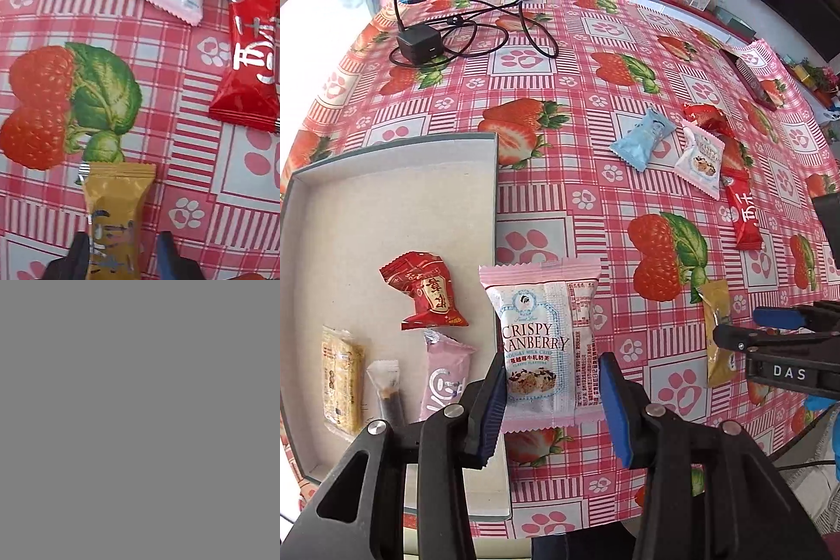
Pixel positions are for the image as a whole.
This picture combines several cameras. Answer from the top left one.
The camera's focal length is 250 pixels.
- How far away from the viewer does the strawberry tablecloth at <265, 221> sit, in centimeters?
- around 14.5 centimeters
- Estimate the camera's range to the surface at <156, 172>. (in centimeters)
- around 14.7 centimeters
- Find the depth of the gold packet at <115, 234>. (in centimeters)
- around 13.7 centimeters
- How far is the surface at <194, 0> from where the picture was taken, in centimeters?
- around 13.1 centimeters
- How far is the surface at <142, 90> from where the picture was taken, in centimeters?
- around 14.7 centimeters
- So how far away from us is the surface at <277, 187> in this picture, in centimeters?
- around 14.4 centimeters
